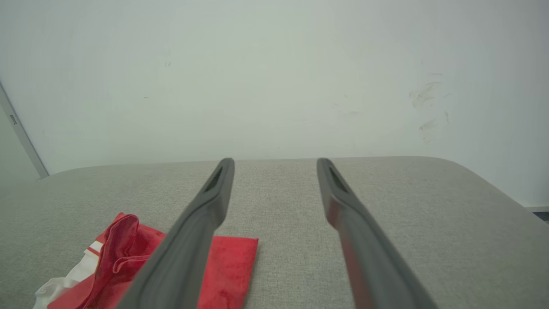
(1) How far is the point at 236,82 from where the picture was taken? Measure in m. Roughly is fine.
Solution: 0.62 m
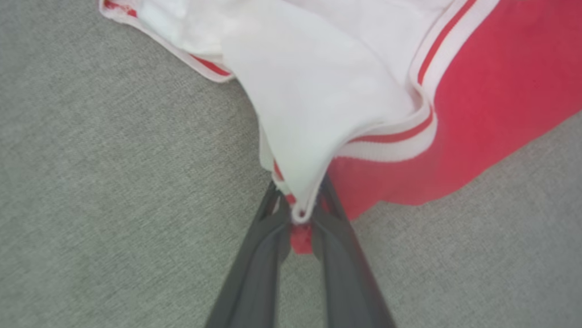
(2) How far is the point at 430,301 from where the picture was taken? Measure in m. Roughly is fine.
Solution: 0.14 m
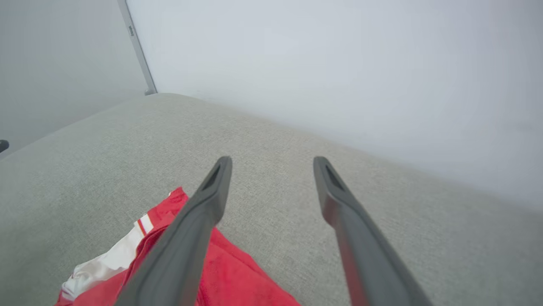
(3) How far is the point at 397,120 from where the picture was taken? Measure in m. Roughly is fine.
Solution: 0.47 m
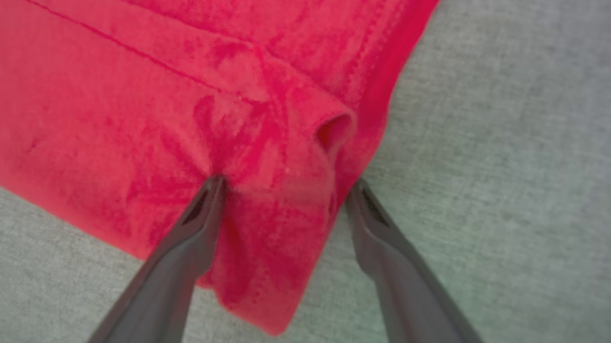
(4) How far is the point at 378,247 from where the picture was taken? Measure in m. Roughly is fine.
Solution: 0.08 m
